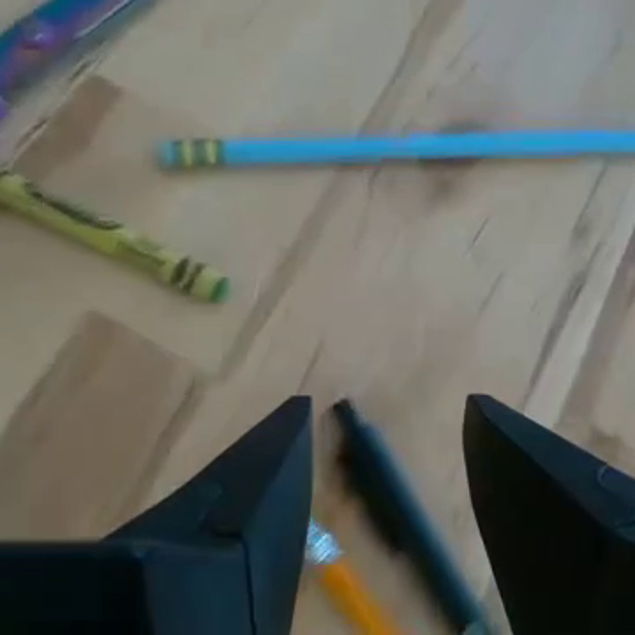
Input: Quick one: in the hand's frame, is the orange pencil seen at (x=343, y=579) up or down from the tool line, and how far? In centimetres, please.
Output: The TCP, moving up or down in the gripper's frame to center on the orange pencil seen at (x=343, y=579), needs to go 5.8 centimetres down.
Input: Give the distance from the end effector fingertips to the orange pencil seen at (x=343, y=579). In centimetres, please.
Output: I'd put it at 6.1 centimetres.
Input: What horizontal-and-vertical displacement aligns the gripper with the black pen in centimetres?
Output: Jog 0.6 centimetres right and 4.2 centimetres down.
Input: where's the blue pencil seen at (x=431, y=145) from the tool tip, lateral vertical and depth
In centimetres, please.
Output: Move the gripper 2.1 centimetres right, 4.3 centimetres up and 10.0 centimetres forward.
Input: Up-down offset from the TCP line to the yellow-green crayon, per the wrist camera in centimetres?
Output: 2.3 centimetres up.
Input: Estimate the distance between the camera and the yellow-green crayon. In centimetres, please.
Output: 16.3 centimetres or so.
